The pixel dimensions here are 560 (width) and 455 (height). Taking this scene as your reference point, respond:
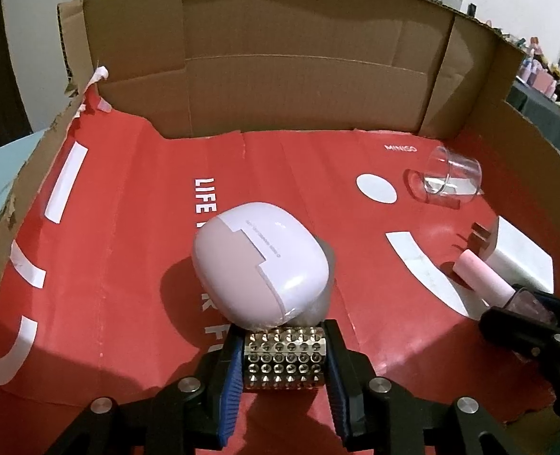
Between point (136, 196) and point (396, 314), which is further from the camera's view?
point (136, 196)

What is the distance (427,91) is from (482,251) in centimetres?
15.6

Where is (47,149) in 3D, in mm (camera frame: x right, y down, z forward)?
(-114, -42, 108)

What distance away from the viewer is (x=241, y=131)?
9.11 inches

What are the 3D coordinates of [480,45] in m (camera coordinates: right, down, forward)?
(0.184, -0.176, 0.188)

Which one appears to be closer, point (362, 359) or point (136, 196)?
point (362, 359)

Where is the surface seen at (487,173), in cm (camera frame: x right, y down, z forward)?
(20.2, -5.7, 23.3)

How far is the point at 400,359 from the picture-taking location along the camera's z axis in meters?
0.120

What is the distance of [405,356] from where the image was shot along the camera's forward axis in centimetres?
12.1

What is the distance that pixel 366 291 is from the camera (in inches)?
5.67

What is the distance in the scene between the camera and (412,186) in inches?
8.39

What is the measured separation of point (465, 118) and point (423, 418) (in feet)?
1.000

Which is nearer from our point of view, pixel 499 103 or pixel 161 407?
pixel 161 407

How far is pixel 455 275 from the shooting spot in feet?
0.514

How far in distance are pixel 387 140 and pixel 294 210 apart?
0.436ft

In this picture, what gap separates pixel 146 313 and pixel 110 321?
0.019 metres

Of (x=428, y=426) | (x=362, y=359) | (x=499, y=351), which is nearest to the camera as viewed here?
(x=428, y=426)

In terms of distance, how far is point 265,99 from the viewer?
0.705 ft

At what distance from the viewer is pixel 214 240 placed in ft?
0.345

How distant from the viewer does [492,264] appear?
0.483ft

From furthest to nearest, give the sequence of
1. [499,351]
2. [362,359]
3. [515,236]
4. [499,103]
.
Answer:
1. [499,103]
2. [515,236]
3. [499,351]
4. [362,359]

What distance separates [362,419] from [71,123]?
0.192m

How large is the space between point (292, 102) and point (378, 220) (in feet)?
0.382
